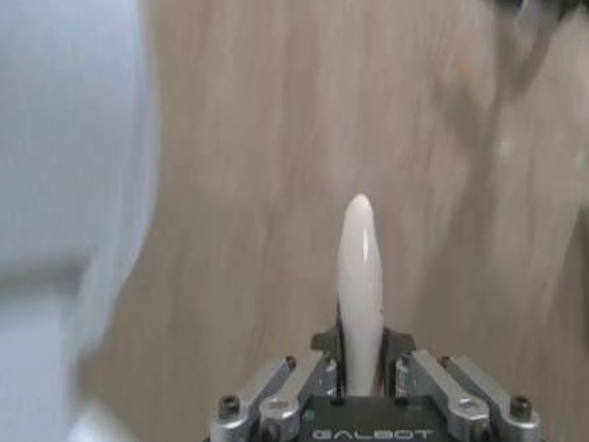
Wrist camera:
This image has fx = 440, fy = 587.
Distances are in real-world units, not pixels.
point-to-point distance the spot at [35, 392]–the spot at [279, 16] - 42.6 centimetres.
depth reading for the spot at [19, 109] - 18.6 centimetres.
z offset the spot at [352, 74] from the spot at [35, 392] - 30.4 centimetres.
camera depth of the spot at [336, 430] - 12.4 centimetres.
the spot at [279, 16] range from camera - 54.7 centimetres.
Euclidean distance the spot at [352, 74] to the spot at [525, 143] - 21.5 centimetres.
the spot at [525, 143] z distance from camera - 47.8 centimetres.
